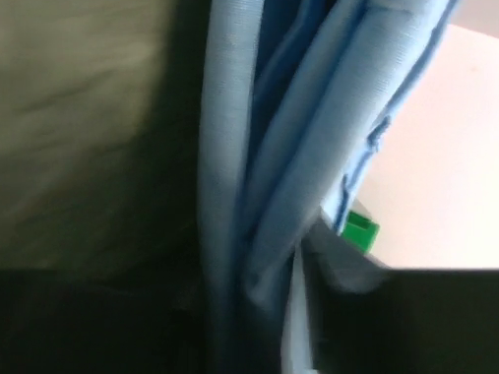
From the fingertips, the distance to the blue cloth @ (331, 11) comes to 3 inches.
